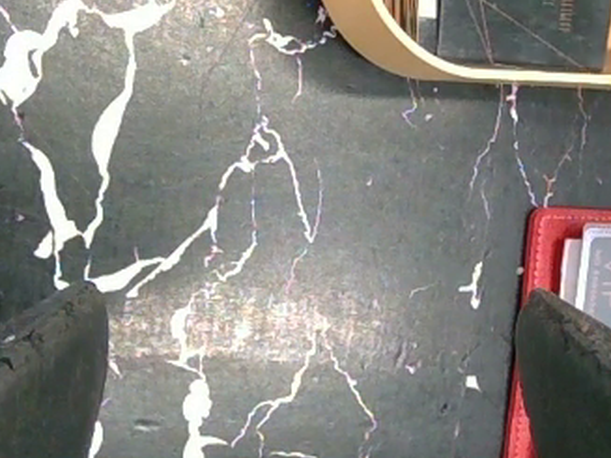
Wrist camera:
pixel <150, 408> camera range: 24.5 cm
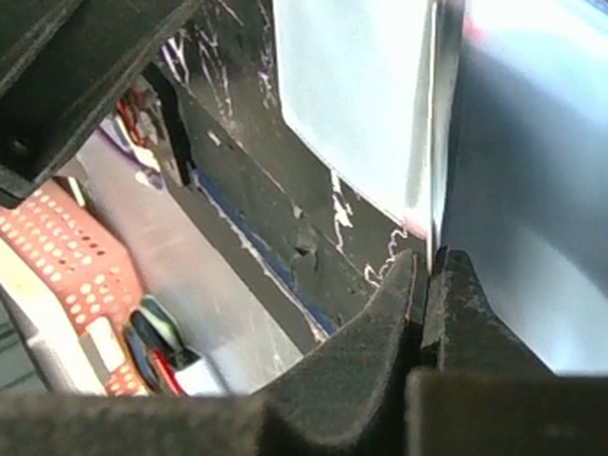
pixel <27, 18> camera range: 20.6 cm
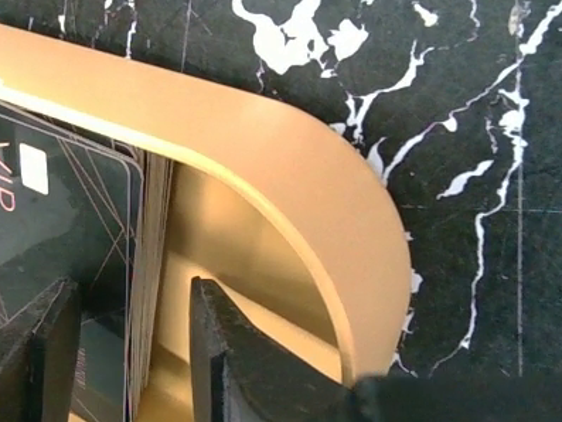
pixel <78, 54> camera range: 13.7 cm
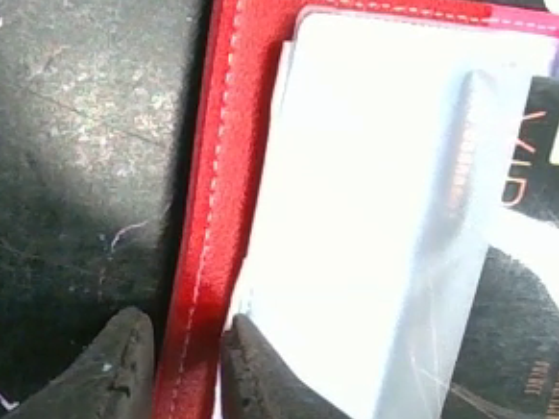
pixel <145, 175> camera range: 13.9 cm
